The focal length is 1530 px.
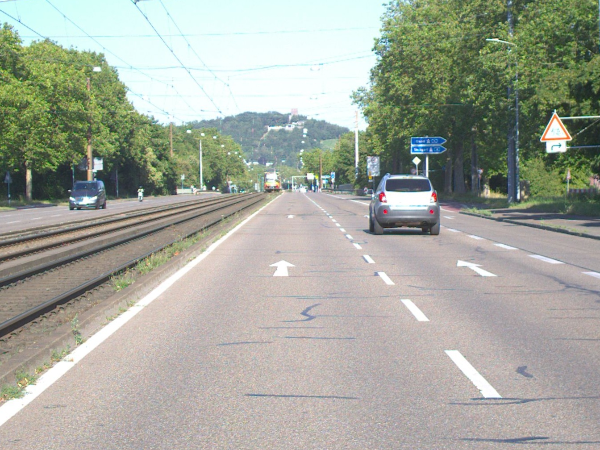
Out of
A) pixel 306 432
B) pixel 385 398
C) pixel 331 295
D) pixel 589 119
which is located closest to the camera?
pixel 306 432

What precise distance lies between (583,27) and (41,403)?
6349 centimetres

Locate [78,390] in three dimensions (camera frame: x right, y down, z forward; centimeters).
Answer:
(-162, 120, 1123)

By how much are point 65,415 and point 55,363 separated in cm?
251

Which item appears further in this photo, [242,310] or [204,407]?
[242,310]

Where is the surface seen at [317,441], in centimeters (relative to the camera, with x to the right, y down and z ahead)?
(10, 126, 900)

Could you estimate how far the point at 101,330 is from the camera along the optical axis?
15.2 m

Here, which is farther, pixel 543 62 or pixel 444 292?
pixel 543 62

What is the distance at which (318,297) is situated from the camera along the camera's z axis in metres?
19.8

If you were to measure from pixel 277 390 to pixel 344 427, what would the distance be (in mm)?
1774

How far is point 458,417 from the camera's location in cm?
999

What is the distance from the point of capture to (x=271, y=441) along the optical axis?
8.94 metres

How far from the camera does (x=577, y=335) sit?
15105 millimetres

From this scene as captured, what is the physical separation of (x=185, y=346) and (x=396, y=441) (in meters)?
5.39

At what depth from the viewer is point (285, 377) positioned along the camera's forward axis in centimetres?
1190

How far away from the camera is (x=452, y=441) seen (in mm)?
9057

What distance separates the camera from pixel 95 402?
34.5 ft

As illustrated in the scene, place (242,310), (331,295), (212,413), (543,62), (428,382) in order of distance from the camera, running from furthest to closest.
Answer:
(543,62), (331,295), (242,310), (428,382), (212,413)

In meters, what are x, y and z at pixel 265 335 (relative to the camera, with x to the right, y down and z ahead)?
(-0.34, 1.08, 15.05)

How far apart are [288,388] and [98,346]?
3352 millimetres

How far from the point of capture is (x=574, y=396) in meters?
10.9

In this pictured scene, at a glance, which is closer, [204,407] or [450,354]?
[204,407]

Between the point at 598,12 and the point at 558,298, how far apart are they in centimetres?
5295
